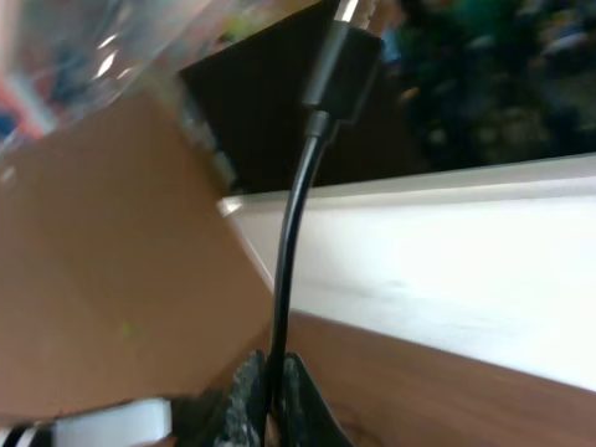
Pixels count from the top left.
viewer distance to the point at (144, 279) - 103.0 cm.
the point at (296, 294) distance from viewpoint - 119.6 cm.
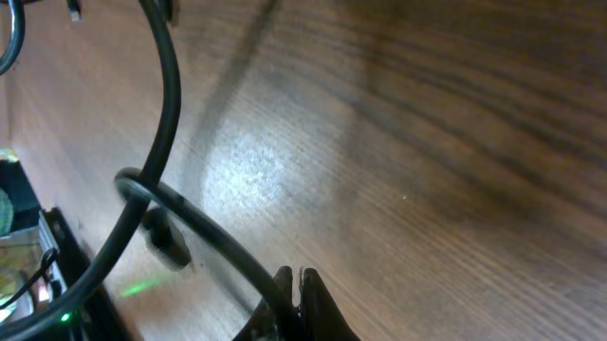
viewer distance to the point at (221, 104) - 18.1 cm.
the point at (335, 41) distance from viewpoint - 12.8 cm.
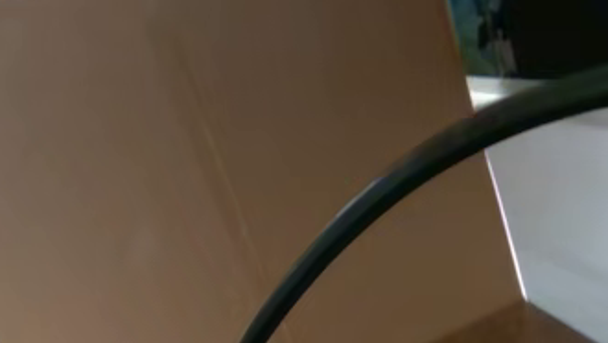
viewer distance to the point at (551, 203) - 92.1 cm.
the point at (406, 316) distance from viewpoint - 104.0 cm.
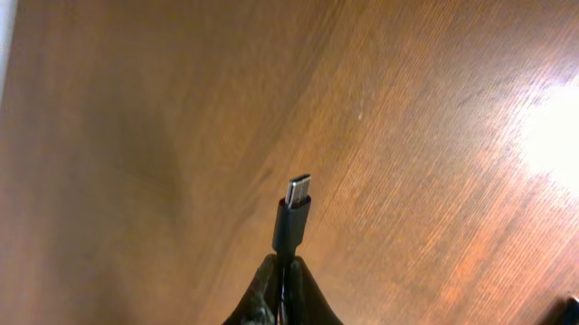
viewer distance to the point at (348, 201) - 32.3 cm.
the point at (196, 88) distance from viewpoint - 35.5 cm.
